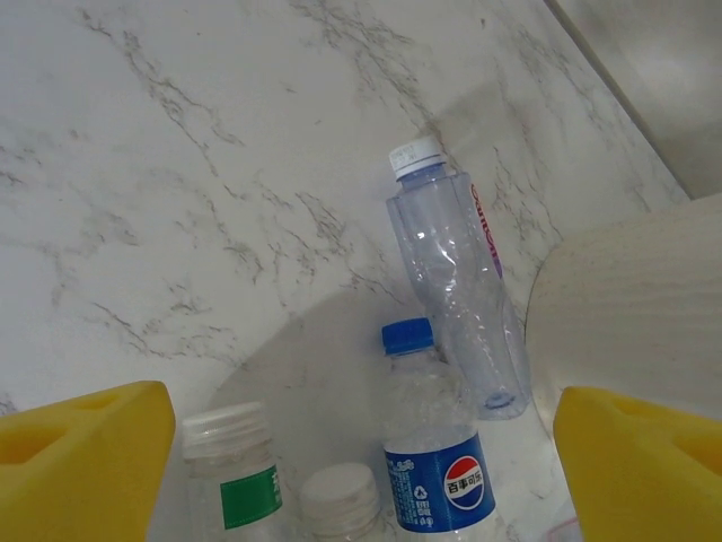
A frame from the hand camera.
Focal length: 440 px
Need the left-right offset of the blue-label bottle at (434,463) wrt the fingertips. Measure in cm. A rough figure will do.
4 right

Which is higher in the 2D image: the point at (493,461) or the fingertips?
the fingertips

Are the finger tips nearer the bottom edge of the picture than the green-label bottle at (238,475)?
no

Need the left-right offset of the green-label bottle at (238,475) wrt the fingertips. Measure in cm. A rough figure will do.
5 left

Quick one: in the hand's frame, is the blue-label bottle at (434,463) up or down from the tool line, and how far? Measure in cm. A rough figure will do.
13 down

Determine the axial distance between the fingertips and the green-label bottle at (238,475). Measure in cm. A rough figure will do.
5

